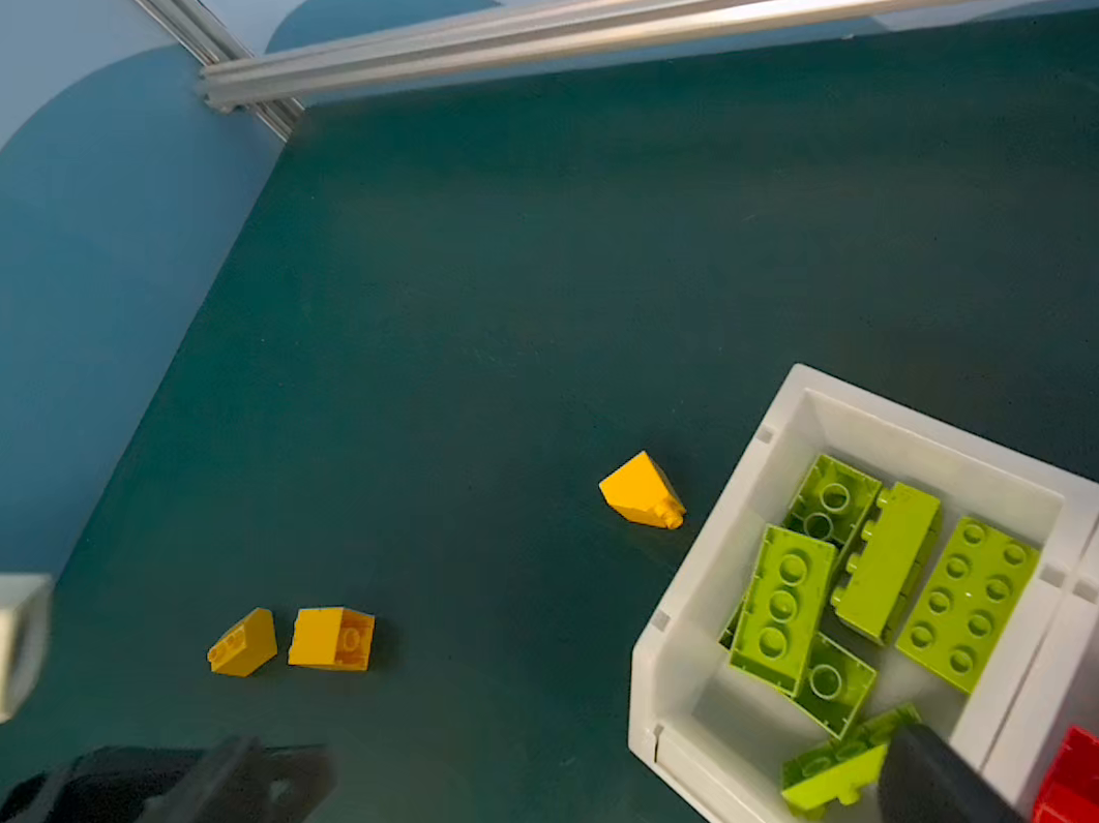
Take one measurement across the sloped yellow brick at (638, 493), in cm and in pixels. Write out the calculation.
Physical size ≈ 3.9 cm
Edge pixels: (620, 469), (665, 529)
Size in the image = sqrt((665 - 620)^2 + (529 - 469)^2) = 75 px
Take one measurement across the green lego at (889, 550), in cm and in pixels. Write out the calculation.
Physical size ≈ 6.4 cm
Edge pixels: (855, 629), (917, 489)
Size in the image = sqrt((917 - 855)^2 + (629 - 489)^2) = 153 px
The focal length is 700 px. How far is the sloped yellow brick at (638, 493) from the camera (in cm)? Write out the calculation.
Distance from the camera = focal length * physical size / size in the image = 700 * 3.9 / 75 = 36.4 cm
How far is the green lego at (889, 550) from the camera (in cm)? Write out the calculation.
Distance from the camera = focal length * physical size / size in the image = 700 * 6.4 / 153 = 29.3 cm
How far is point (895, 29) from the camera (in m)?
0.465
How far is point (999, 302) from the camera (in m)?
0.362
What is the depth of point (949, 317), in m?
0.371
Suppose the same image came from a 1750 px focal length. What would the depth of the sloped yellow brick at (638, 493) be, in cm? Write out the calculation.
Distance from the camera = focal length * physical size / size in the image = 1750 * 3.9 / 75 = 91.0 cm
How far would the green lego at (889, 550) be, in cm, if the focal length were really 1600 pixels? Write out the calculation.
Distance from the camera = focal length * physical size / size in the image = 1600 * 6.4 / 153 = 66.9 cm
